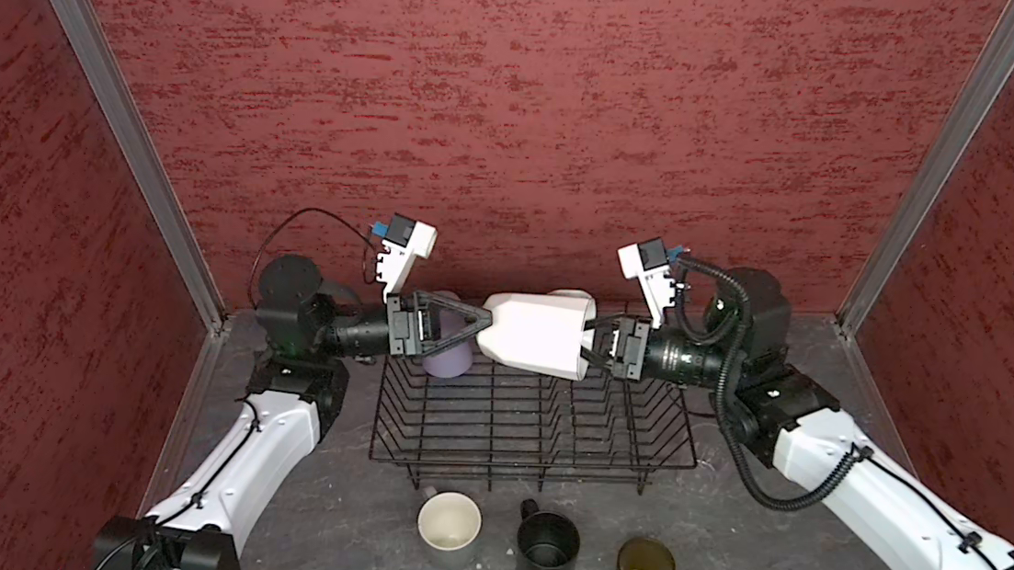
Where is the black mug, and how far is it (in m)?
(547, 543), 0.909 m
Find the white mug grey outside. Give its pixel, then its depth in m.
(446, 519), 0.902 m
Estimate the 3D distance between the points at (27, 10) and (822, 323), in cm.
128.4
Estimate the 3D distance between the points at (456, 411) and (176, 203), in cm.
56.7
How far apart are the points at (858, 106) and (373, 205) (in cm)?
74.4
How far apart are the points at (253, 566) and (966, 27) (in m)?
1.206
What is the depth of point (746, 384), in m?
0.632
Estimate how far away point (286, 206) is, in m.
1.082
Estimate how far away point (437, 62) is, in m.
0.903
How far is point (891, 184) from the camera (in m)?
1.062
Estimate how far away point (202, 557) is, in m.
0.452
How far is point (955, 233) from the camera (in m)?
1.008
